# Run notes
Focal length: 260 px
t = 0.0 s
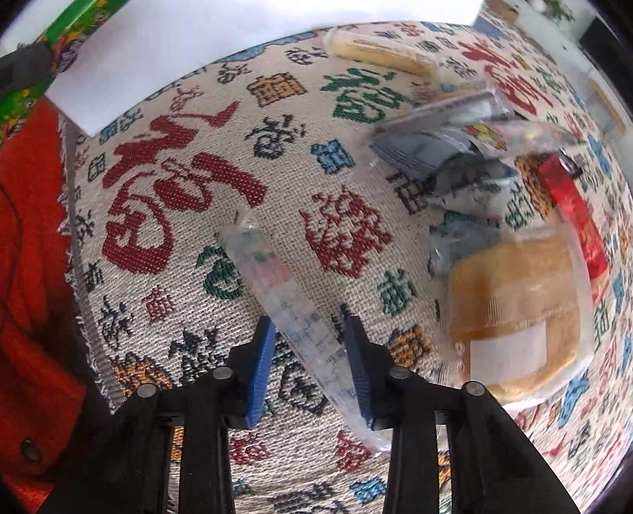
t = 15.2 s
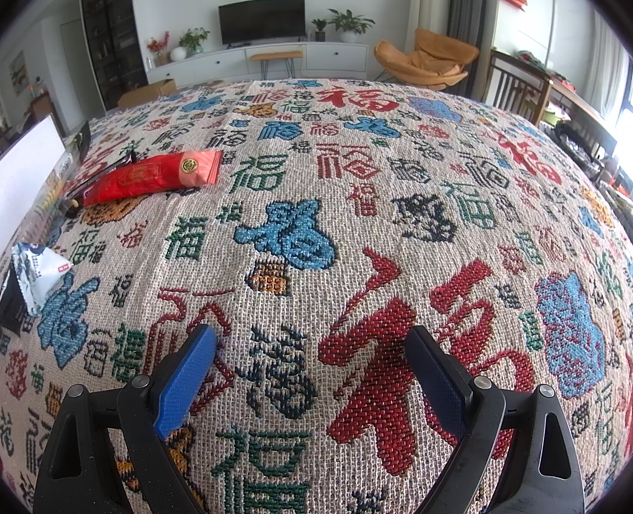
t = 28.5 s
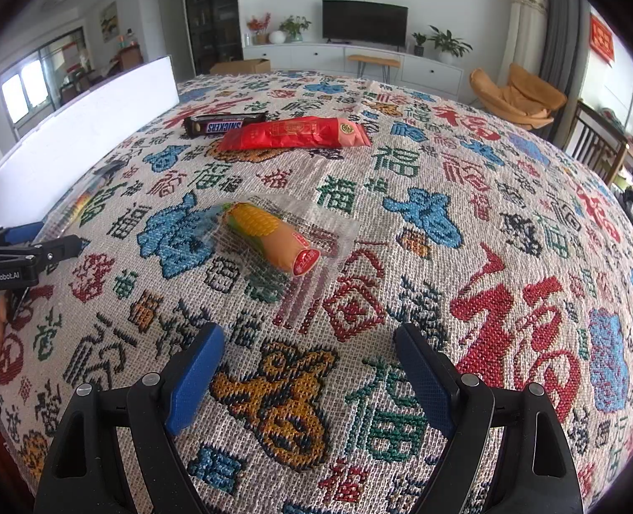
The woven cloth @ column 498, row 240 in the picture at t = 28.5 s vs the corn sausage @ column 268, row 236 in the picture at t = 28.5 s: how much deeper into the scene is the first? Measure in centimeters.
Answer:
2.7 cm
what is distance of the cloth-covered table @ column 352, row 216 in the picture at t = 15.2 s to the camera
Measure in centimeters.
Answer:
16.5 cm
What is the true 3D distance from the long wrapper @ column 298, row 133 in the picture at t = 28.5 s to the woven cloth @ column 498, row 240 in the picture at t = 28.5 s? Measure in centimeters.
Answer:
18.6 cm
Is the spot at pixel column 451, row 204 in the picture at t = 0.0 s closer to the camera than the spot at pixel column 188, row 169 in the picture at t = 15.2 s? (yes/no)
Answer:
yes
